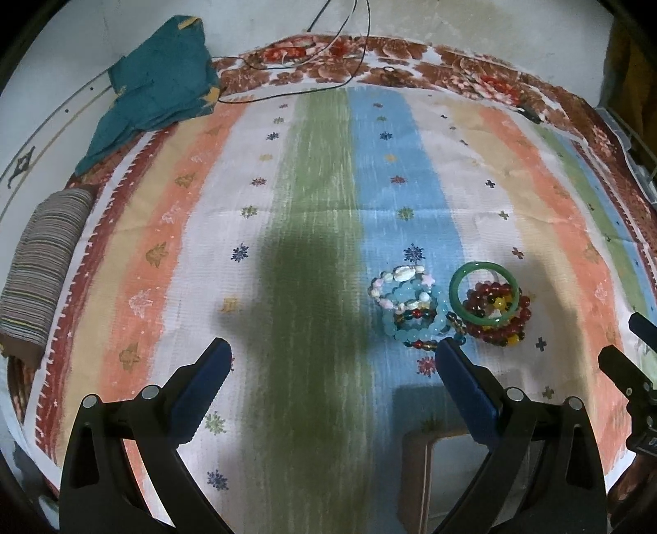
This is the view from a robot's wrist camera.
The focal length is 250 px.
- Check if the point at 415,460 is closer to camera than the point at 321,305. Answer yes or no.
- yes
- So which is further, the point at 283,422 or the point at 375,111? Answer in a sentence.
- Looking at the point at 283,422 and the point at 375,111, the one further back is the point at 375,111.
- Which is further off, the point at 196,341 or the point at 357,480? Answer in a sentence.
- From the camera's viewpoint, the farther of the point at 196,341 and the point at 357,480 is the point at 196,341.
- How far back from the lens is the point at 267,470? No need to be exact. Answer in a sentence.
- The point at 267,470 has a depth from the camera of 0.16 m.
